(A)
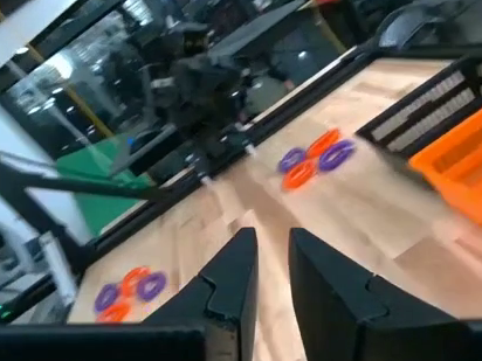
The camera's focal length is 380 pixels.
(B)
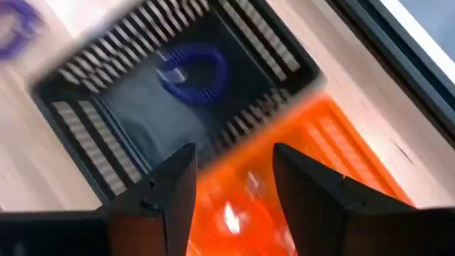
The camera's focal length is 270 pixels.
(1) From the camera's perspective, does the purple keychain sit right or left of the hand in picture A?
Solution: right
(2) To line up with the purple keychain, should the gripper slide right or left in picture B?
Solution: left
